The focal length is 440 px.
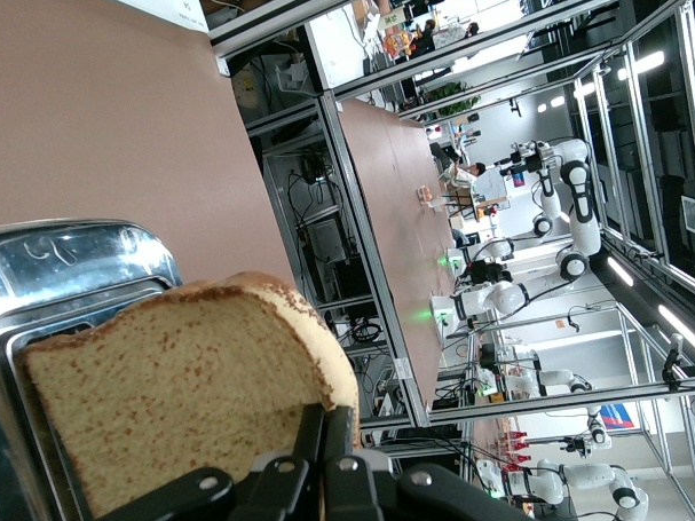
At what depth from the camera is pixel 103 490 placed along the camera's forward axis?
191mm

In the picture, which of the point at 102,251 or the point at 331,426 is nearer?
the point at 331,426

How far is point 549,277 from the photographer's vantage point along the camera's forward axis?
1.933 meters

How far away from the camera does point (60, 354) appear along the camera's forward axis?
0.187m

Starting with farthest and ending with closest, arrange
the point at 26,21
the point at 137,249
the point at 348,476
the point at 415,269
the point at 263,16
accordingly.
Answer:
the point at 415,269 → the point at 263,16 → the point at 26,21 → the point at 137,249 → the point at 348,476

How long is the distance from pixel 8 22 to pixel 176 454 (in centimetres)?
46.7

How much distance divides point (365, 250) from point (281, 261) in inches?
26.10

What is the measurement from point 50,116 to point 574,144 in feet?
6.026

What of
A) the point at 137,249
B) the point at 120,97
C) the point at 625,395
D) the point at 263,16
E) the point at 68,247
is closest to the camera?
the point at 68,247

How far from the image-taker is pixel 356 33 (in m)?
1.863

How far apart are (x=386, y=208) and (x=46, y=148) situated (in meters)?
1.309

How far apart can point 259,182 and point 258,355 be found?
682 millimetres

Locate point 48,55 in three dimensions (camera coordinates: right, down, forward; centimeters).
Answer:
(-30.4, -20.9, 45.7)

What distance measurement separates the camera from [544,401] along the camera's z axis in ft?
4.977

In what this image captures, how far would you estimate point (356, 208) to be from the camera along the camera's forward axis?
4.651ft

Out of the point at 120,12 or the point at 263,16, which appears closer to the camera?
the point at 120,12

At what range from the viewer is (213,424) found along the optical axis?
16.3cm

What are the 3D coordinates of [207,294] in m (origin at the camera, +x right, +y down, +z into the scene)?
(-0.050, 0.012, 0.159)

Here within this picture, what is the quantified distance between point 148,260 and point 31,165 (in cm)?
22.8

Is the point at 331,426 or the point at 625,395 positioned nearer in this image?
the point at 331,426

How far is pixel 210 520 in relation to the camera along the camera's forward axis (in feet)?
0.343

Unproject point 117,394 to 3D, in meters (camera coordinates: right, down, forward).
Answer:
(-0.092, 0.054, 0.178)

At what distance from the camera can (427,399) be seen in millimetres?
1617
